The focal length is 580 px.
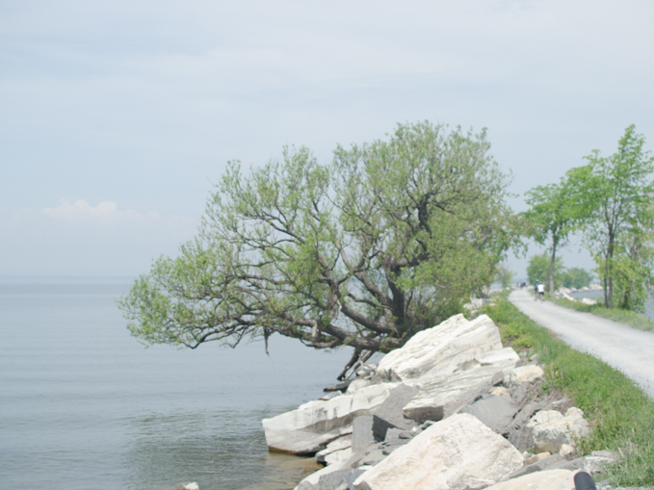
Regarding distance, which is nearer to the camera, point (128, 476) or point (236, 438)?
point (128, 476)

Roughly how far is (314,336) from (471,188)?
11.0 m

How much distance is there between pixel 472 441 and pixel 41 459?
54.4 ft

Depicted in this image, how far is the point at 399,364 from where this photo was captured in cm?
2027

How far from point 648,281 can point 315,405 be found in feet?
100

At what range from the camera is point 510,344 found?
71.7 feet

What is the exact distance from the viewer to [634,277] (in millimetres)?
39352

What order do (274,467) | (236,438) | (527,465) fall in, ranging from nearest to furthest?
(527,465) < (274,467) < (236,438)

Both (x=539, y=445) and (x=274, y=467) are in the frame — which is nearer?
(x=539, y=445)

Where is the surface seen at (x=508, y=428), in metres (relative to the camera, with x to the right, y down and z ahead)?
(3.57, 3.63, 11.57)

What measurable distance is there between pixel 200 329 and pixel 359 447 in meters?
11.1

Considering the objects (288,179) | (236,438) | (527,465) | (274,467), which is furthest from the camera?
(288,179)

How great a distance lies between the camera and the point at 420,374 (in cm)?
1946

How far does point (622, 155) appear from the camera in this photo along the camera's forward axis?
40820mm

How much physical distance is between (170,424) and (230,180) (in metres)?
10.8

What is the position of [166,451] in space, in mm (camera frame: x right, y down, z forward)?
(-5628, 7246, 20369)

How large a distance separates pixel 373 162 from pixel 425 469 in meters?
19.7

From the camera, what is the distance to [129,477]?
17.9 metres

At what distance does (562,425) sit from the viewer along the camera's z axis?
1048 centimetres

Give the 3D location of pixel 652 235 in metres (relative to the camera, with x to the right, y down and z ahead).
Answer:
(21.99, -0.65, 39.74)

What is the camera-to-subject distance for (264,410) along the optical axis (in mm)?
26997

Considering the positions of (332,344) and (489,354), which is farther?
(332,344)

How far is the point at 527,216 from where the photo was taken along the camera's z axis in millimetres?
57843
